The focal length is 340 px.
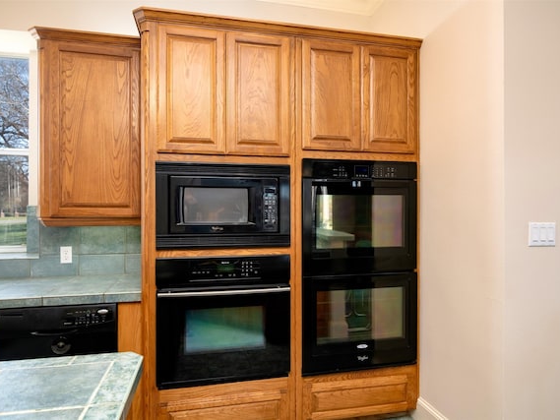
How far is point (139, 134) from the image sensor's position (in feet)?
6.83

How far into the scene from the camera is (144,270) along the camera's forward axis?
1.82 m

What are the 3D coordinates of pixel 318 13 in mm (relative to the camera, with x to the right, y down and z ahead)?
(303, -1550, 2679)

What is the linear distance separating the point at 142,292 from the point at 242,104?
116 cm

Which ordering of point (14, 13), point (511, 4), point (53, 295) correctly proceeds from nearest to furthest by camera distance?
point (511, 4) < point (53, 295) < point (14, 13)

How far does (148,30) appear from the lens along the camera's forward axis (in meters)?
1.82

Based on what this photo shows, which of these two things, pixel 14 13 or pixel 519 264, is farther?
pixel 14 13

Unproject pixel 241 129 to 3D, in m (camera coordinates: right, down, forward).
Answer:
(-0.22, -0.45, 1.92)

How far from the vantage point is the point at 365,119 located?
2053mm

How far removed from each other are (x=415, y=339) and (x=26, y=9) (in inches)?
129

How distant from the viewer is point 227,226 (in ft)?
6.24

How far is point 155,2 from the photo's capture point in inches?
95.0

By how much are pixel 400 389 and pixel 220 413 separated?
1083 mm

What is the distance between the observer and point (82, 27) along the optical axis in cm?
234

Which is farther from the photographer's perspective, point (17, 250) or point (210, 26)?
point (17, 250)

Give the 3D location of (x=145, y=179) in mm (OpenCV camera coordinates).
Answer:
(-712, -162, 1820)

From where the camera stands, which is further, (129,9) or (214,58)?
(129,9)

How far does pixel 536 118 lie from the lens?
1.55 m

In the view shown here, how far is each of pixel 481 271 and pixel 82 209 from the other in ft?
7.25

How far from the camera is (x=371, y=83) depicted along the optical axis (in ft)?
6.75

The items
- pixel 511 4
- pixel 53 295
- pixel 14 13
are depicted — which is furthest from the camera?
pixel 14 13

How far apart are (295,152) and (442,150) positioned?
0.83m

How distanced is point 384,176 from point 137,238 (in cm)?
173
